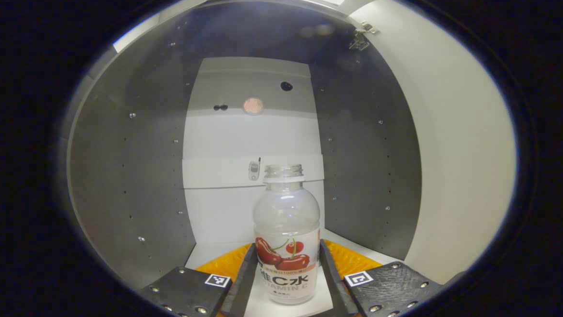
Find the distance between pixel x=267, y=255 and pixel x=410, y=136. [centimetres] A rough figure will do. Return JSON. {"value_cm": 24}
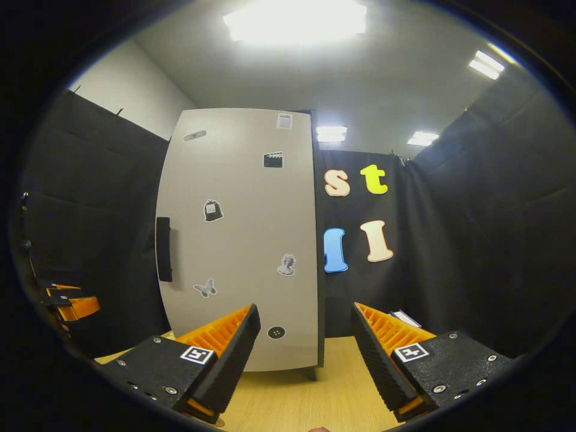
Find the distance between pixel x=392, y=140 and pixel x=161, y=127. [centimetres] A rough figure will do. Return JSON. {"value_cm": 357}
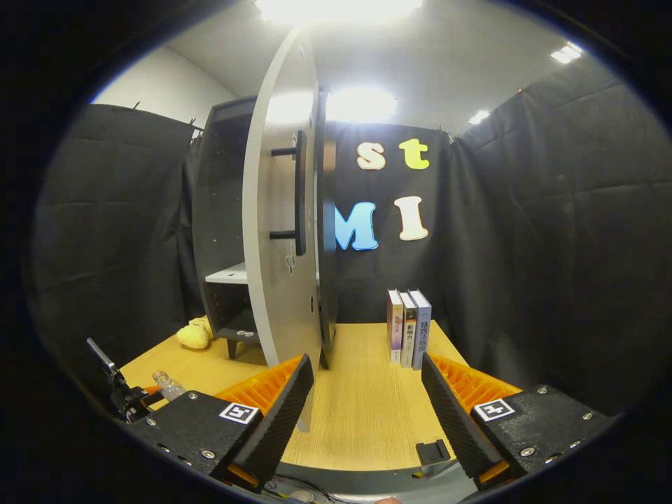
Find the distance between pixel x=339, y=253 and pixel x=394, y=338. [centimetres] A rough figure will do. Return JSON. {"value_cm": 67}
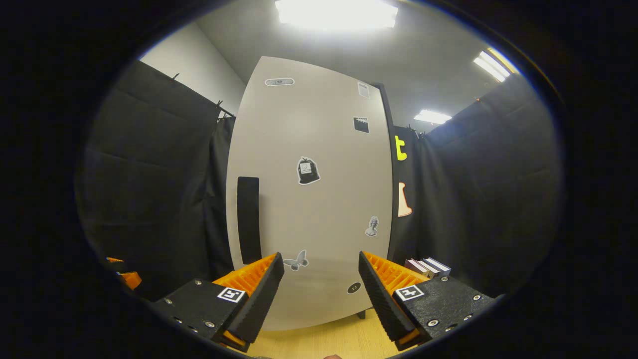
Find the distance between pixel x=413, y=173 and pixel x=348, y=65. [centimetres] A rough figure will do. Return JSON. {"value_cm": 186}
